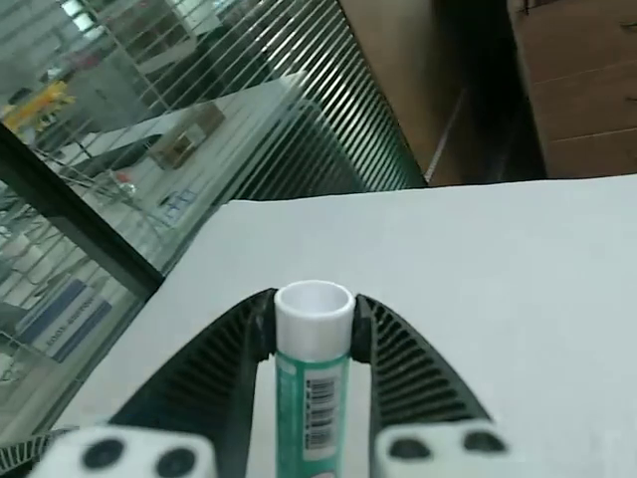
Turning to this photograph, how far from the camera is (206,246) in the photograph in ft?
2.369

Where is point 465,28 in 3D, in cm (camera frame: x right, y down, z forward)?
(42.3, -65.0, 138.9)

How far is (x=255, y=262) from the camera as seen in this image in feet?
2.065

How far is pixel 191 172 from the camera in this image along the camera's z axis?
801 mm

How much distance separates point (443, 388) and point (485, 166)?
1.497m

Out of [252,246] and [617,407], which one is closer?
[617,407]

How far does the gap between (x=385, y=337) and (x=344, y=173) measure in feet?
3.163

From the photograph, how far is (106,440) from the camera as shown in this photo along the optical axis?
75 mm

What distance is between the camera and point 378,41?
105.6 centimetres

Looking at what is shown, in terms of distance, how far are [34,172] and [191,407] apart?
0.655 m

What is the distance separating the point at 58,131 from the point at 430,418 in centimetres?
72.2

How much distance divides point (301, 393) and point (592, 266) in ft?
1.148

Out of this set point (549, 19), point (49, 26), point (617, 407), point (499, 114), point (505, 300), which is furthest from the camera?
point (499, 114)

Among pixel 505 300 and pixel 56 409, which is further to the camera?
pixel 56 409

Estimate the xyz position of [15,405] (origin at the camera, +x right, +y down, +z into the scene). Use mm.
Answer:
(-440, 234, 629)

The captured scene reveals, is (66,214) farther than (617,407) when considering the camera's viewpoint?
Yes

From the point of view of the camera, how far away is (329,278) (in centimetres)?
53.3

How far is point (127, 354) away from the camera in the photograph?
61.9 centimetres

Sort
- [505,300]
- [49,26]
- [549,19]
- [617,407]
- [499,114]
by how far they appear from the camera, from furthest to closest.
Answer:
[499,114]
[549,19]
[49,26]
[505,300]
[617,407]

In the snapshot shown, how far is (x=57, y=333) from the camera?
667 millimetres

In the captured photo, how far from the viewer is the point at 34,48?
2.031ft

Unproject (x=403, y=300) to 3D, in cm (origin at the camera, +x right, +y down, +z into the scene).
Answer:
(7.7, 6.2, 45.8)

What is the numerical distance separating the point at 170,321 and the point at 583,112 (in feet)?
3.240
